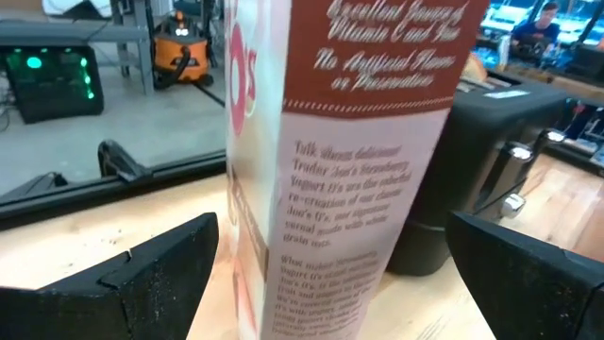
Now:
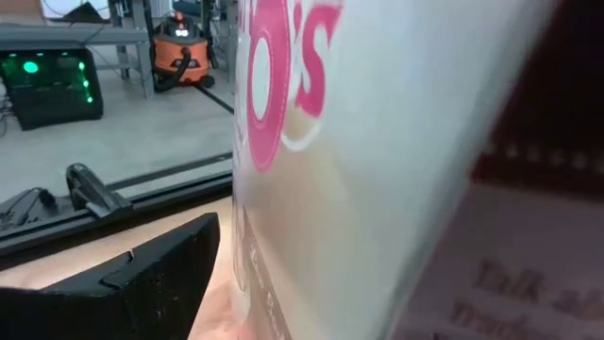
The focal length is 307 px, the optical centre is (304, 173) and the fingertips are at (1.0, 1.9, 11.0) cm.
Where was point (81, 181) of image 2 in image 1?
[111, 154]
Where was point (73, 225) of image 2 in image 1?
[103, 187]
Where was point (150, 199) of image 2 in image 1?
[166, 170]
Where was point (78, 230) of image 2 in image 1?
[109, 192]
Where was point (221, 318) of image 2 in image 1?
[223, 257]
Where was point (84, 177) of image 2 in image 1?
[115, 150]
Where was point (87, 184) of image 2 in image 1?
[117, 156]
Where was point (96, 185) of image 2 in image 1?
[125, 157]
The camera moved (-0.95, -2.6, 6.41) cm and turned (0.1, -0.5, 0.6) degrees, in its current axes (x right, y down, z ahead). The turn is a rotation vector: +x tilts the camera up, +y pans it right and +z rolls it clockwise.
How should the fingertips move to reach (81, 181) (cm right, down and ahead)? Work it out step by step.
In image 1: (111, 154)
Lens distortion: small
With the camera's turn undone = (111, 154) rotated by (-0.1, 0.5, -0.6) degrees = (115, 157)
Shift in x = 115 − 81 = 34 px
Pixels from centre = 115 − 304 = -189 px
Depth = (focal length × move right − pixels from centre × move ahead) / shift = (307 × (-0.95) − (-189) × 6.41) / 34 = (-291.65 − (-1211.49)) / 34 = 919.84 / 34 = 27.1 cm
Right of the camera ≈ -20.0 cm
Down from the camera ≈ 0.7 cm
Offset = (right, down, depth) − fingertips = (-20.0, 0.7, 27.1) − (1.0, 1.9, 11.0) = (-21.0, -1.2, 16.1) cm
Would closing now pinch that exact spot? no
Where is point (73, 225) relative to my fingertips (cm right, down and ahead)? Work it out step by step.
In image 1: (103, 187)
Lens distortion: small
With the camera's turn undone = (103, 187) rotated by (-0.1, 0.5, -0.6) degrees = (107, 190)
Shift in y = 190 − 225 = -35 px
Pixels from centre = 190 − 173 = 17 px
Depth = (focal length × move down − pixels from centre × move ahead) / shift = (307 × (-2.6) − 17 × 6.41) / (-35) = (-798.2 − 108.97) / (-35) = -907.17 / (-35) = 25.9 cm
Right of the camera ≈ -19.8 cm
Down from the camera ≈ 4.4 cm
Offset = (right, down, depth) − fingertips = (-19.8, 4.4, 25.9) − (1.0, 1.9, 11.0) = (-20.8, 2.5, 14.9) cm
Would closing now pinch that exact spot? no
